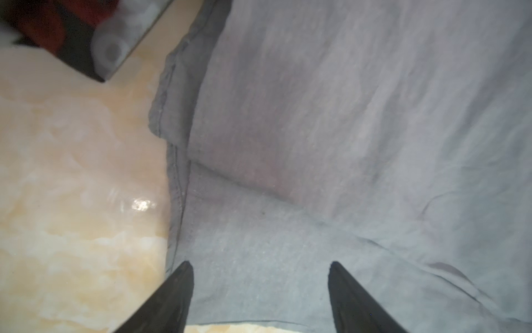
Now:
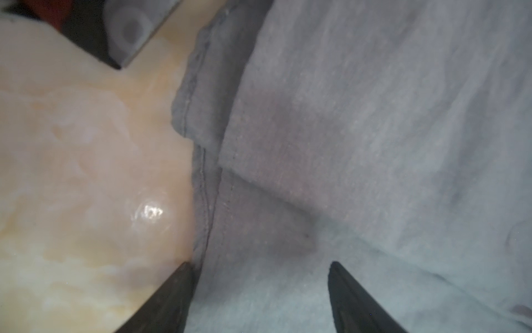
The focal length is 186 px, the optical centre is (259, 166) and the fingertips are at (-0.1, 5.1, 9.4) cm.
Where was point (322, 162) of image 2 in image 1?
[269, 152]
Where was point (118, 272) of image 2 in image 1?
[109, 243]
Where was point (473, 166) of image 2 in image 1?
[387, 152]
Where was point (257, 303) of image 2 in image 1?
[226, 269]
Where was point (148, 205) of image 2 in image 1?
[132, 190]
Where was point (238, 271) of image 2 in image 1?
[208, 243]
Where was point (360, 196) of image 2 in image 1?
[301, 177]
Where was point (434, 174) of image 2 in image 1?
[360, 159]
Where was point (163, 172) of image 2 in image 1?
[144, 163]
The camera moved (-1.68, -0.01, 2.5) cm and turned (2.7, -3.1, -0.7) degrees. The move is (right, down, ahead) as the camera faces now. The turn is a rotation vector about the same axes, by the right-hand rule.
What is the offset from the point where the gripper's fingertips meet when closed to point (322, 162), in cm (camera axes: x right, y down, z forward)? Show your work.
Same point in image 1: (269, 152)
Lens distortion: small
Without the rotation = (269, 152) rotated by (-2.7, 3.1, 0.7) degrees = (279, 161)
Disparity in x = 279 - 322 = -43 px
Pixels from centre = 279 - 259 = 20 px
Depth = (focal length × move right - pixels from centre × move ahead) / disparity = (186 × (-1.68) - 20 × 2.5) / (-43) = (-312.48 - 50) / (-43) = -362.48 / (-43) = 8.4 cm
Right of the camera = (x - centre x) × depth / focal length = (322 - 259) × 8.4 / 186 = 2.8 cm
Down from the camera = (y - centre y) × depth / focal length = (162 - 166) × 8.4 / 186 = -0.2 cm
From the fingertips = (right, down, depth) - fingertips = (2.8, -0.2, 8.4) - (-0.1, 5.1, 9.4) = (2.9, -5.3, -1.0) cm
Is that point where the fingertips would close? no
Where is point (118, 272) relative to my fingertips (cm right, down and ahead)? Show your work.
Same point in image 1: (109, 243)
Lens distortion: small
Without the rotation = (109, 243) rotated by (-2.7, 3.1, 0.7) degrees = (121, 248)
Disparity in y = 248 - 272 = -24 px
Pixels from centre = 248 - 166 = 82 px
Depth = (focal length × move down - pixels from centre × move ahead) / disparity = (186 × (-0.01) - 82 × 2.5) / (-24) = (-1.86 - 205) / (-24) = -206.86 / (-24) = 8.6 cm
Right of the camera ≈ -6.5 cm
Down from the camera ≈ 4.6 cm
From the fingertips = (right, down, depth) - fingertips = (-6.5, 4.6, 8.6) - (-0.1, 5.1, 9.4) = (-6.4, -0.5, -0.8) cm
Is that point where the fingertips would close? no
